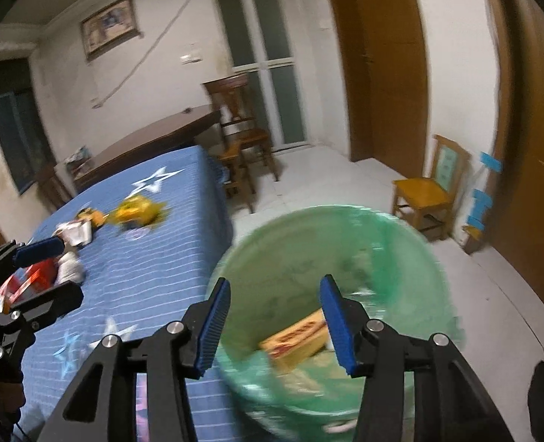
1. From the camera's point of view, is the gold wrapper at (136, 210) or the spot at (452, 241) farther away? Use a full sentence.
Of the spot at (452, 241) and the gold wrapper at (136, 210), the more distant from the viewpoint is the spot at (452, 241).
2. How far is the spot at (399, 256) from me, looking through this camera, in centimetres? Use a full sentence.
The distance from the camera to the spot at (399, 256) is 23.4 centimetres.
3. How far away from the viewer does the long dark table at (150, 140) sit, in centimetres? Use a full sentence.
Looking through the camera, the long dark table at (150, 140) is about 98.8 centimetres away.
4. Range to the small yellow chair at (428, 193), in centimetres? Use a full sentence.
Looking through the camera, the small yellow chair at (428, 193) is about 94.2 centimetres away.
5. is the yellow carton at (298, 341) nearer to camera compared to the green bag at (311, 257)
yes
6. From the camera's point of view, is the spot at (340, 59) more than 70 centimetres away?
yes
